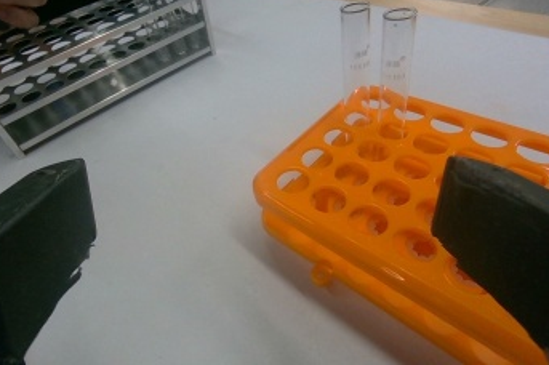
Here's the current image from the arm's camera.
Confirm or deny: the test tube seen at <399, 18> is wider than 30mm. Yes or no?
no
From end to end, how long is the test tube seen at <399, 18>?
Tip to tip, the test tube seen at <399, 18> measures about 72mm.
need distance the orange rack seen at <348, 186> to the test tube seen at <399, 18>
The actual distance between the orange rack seen at <348, 186> and the test tube seen at <399, 18> is close to 85mm.
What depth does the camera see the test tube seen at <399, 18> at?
Looking through the camera, the test tube seen at <399, 18> is about 165mm away.
